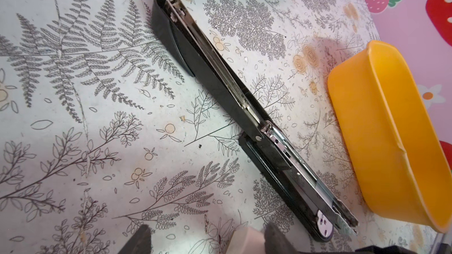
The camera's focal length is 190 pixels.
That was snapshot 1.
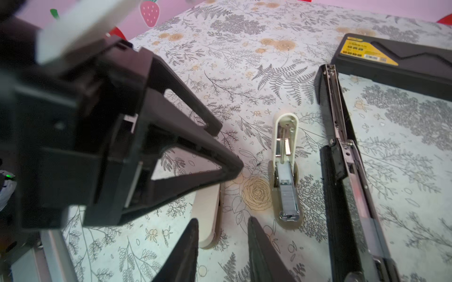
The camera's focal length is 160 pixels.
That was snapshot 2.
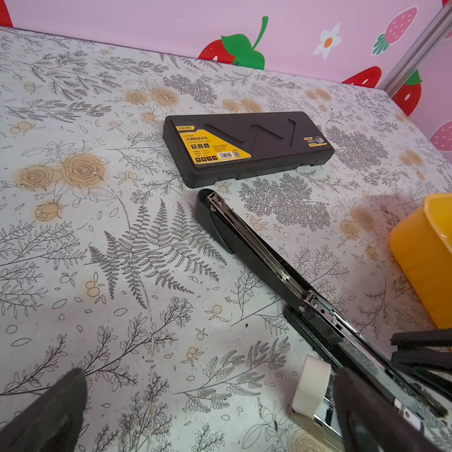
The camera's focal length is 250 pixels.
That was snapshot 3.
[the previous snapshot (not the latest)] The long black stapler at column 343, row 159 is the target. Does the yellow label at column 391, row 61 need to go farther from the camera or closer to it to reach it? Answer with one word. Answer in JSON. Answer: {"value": "closer"}
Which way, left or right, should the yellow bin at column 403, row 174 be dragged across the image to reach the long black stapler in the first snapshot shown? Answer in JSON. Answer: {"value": "left"}
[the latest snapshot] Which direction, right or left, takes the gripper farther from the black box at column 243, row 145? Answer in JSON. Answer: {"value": "left"}
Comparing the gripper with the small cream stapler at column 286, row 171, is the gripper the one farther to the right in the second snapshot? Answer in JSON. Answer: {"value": false}
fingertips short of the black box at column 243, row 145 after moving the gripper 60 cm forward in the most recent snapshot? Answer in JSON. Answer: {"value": false}
